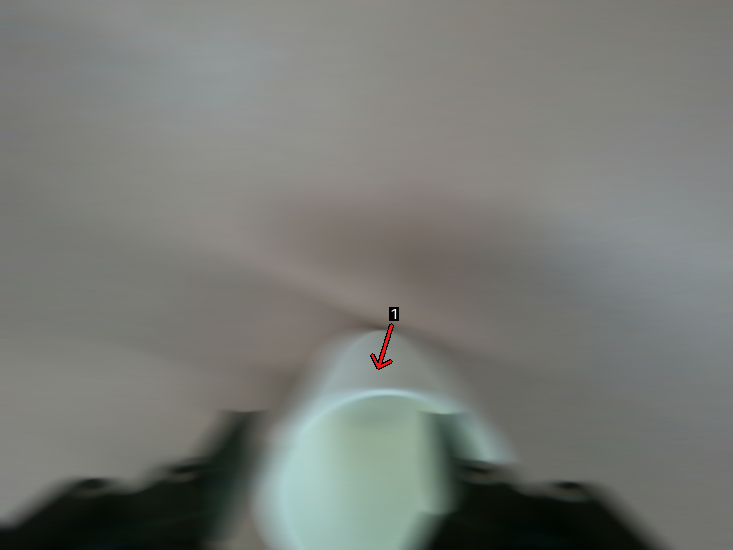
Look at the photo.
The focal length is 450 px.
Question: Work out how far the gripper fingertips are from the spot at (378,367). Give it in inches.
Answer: 1.4

